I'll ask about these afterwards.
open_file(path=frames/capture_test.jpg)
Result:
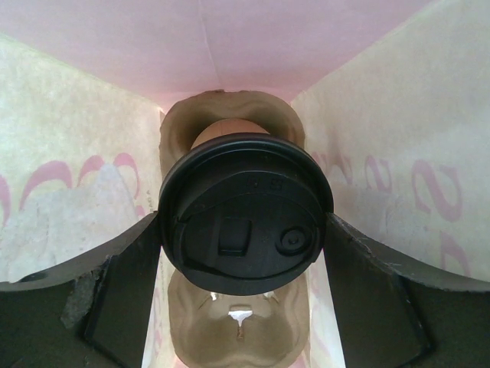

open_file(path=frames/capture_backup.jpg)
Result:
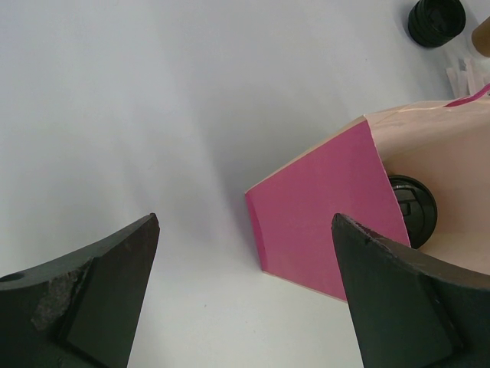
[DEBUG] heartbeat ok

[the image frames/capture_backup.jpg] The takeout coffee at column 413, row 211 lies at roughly 31.7 centimetres from the camera.
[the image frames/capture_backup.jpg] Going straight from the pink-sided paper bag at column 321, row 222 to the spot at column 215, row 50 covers 32.9 centimetres.
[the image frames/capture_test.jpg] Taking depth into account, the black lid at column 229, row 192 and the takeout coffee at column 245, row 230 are 2.2 centimetres apart.
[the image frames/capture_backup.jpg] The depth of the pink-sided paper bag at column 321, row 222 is 21.8 centimetres.
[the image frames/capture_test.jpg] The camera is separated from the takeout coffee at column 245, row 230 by 13.5 centimetres.
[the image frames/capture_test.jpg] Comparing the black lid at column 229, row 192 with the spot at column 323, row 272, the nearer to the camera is the black lid at column 229, row 192.
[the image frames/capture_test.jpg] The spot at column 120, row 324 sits 9.5 centimetres from the camera.
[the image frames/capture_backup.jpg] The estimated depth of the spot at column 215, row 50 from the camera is 43.8 centimetres.
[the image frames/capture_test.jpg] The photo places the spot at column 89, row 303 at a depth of 7.7 centimetres.
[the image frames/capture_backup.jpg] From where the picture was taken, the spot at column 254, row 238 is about 39.2 centimetres away.
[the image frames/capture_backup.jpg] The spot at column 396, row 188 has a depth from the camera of 31.1 centimetres.
